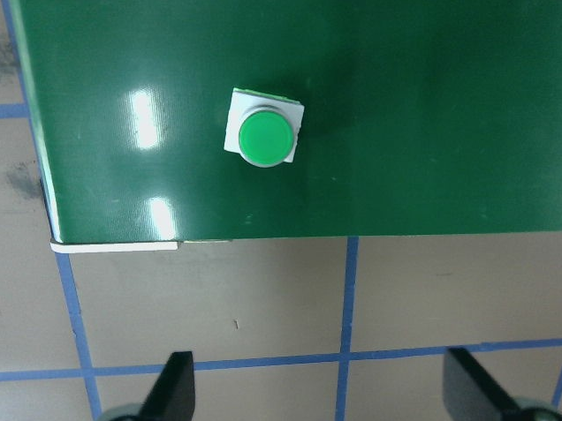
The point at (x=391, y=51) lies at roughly 9.2 inches from the camera.
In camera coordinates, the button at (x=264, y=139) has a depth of 8.4 inches.
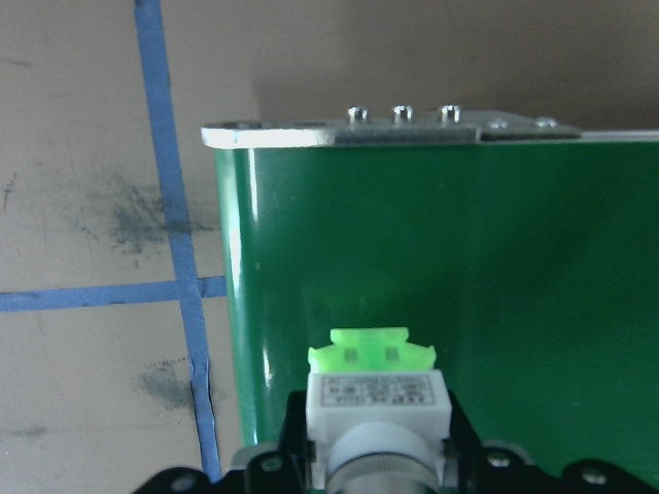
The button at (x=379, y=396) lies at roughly 4.8 inches from the camera.
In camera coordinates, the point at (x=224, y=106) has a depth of 7.9 inches.
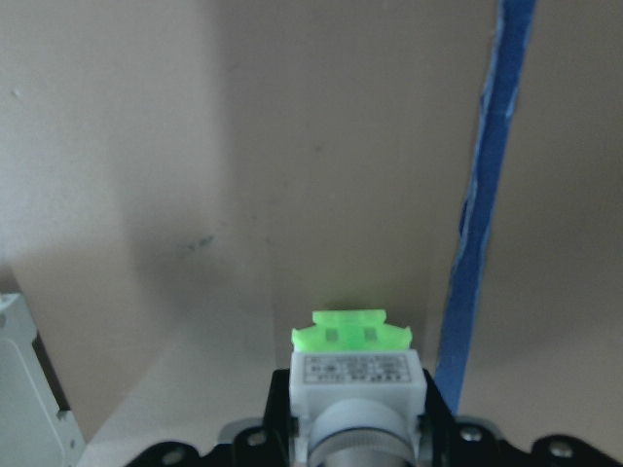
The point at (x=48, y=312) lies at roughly 6.1 inches from the camera.
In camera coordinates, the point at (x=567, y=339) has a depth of 6.4 inches.
